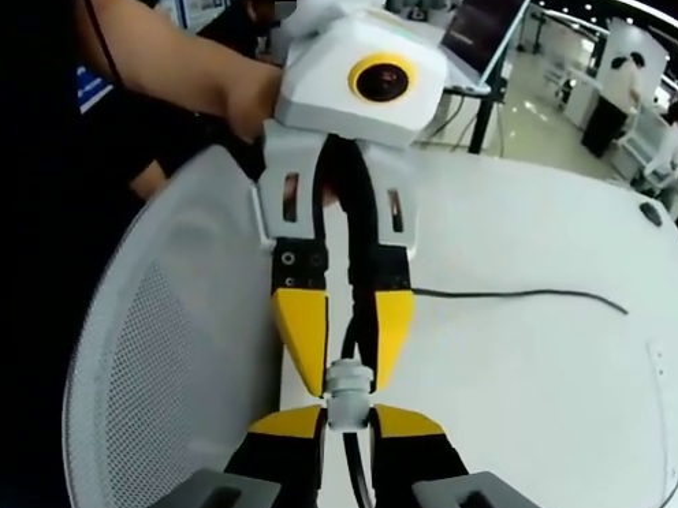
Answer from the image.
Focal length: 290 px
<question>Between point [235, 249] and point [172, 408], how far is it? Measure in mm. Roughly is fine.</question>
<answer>180 mm</answer>
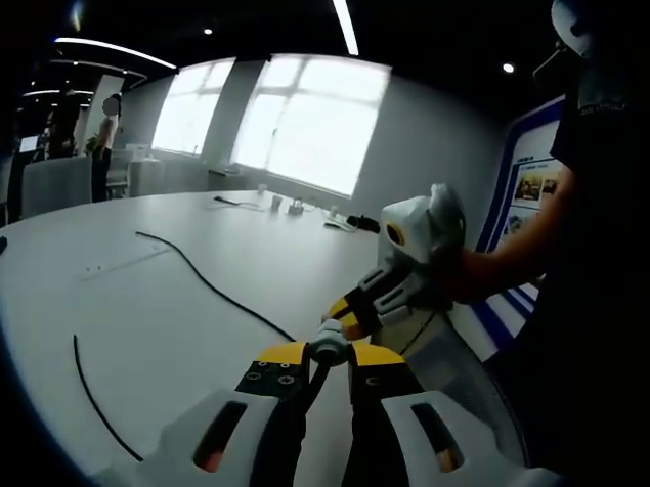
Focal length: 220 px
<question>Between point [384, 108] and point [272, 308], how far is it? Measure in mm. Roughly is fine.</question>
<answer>2444 mm</answer>
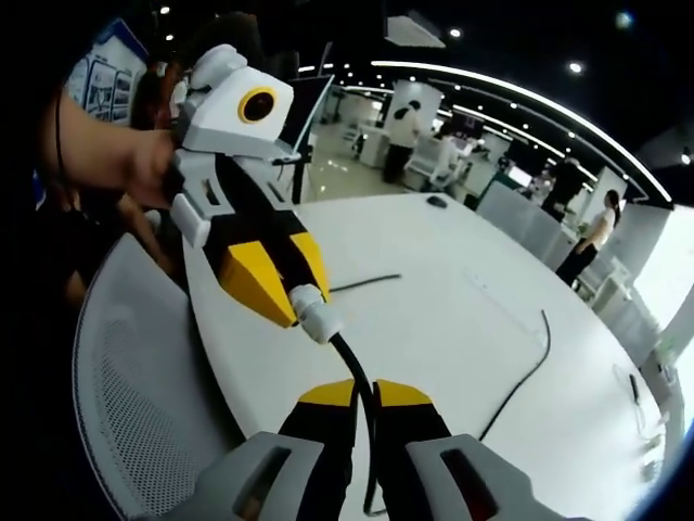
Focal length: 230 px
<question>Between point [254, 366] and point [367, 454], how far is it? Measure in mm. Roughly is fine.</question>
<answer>186 mm</answer>
